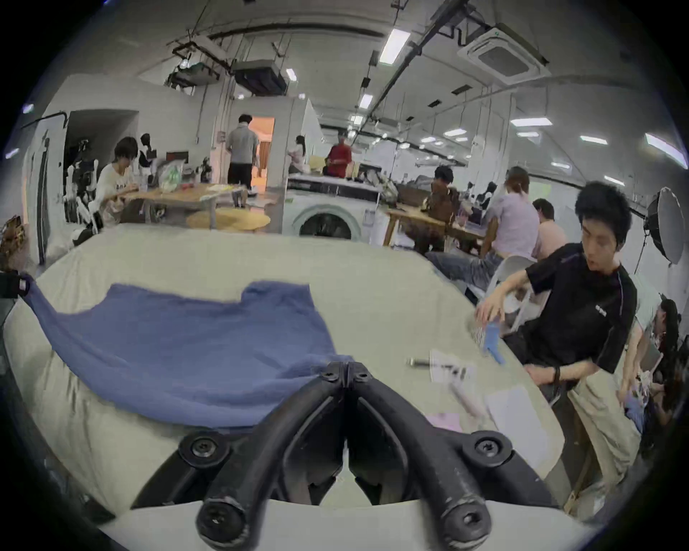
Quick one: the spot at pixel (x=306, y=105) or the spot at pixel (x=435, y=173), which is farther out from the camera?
spot at pixel (x=306, y=105)

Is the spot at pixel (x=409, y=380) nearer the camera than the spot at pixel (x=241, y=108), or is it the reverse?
spot at pixel (x=409, y=380)

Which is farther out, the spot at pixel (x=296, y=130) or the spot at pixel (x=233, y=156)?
spot at pixel (x=296, y=130)

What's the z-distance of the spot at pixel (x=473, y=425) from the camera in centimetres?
26

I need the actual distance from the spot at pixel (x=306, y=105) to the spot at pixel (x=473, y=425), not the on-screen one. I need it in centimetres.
680

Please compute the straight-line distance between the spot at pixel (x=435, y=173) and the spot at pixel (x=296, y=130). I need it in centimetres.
482

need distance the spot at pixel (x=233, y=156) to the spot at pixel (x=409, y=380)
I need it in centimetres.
367

